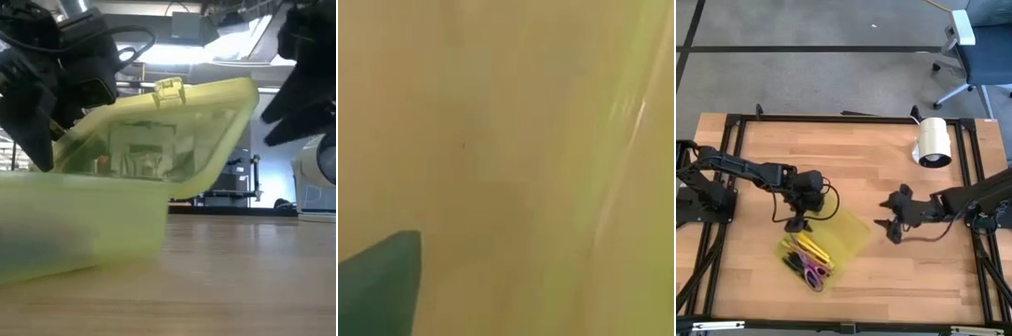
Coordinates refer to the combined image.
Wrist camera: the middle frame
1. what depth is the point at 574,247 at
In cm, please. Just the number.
15.5
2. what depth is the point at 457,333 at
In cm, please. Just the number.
14.0
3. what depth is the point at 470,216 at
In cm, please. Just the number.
14.6
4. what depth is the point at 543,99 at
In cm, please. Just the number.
15.9
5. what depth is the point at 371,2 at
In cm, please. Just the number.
15.5
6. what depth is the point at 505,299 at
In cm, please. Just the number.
14.5
